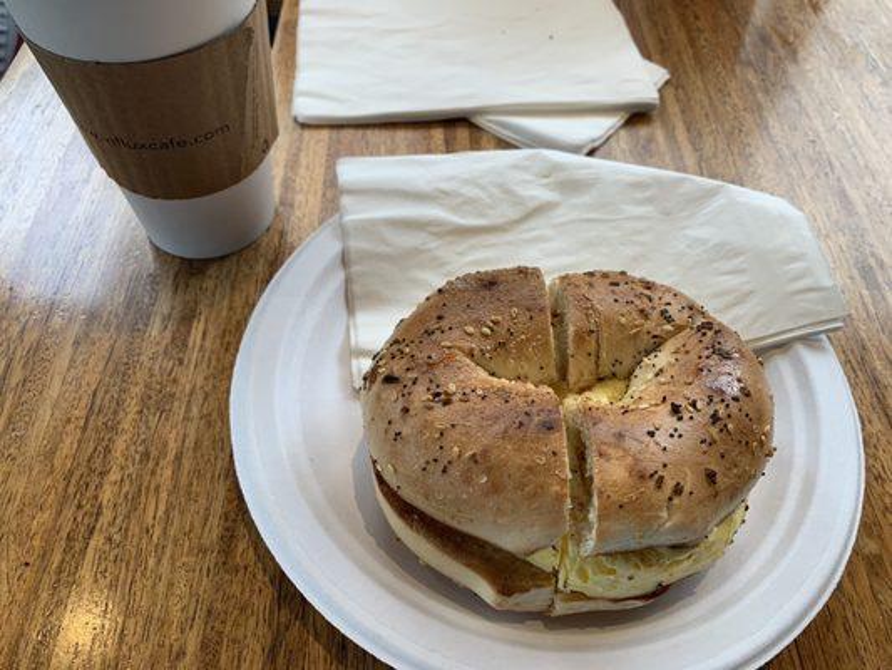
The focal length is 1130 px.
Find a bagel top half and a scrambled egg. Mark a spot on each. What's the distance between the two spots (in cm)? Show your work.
Bagel top half: at (549, 412), depth ≈ 30.2 cm
Scrambled egg: at (630, 561), depth ≈ 29.7 cm
Gap in the image plane ≈ 4.4 cm
Depth gap = 30.2 − 29.7 = 0.5 cm
Total distance = √(gap in the image plane² + depth gap²) = √(4.4² + 0.5²) = 4.4 cm
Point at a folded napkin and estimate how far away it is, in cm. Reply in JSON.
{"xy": [574, 235], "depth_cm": 40.6}
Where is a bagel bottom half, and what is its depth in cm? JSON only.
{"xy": [486, 563], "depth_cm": 30.0}
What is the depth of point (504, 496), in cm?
29.1
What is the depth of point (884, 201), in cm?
44.7
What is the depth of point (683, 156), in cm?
46.3
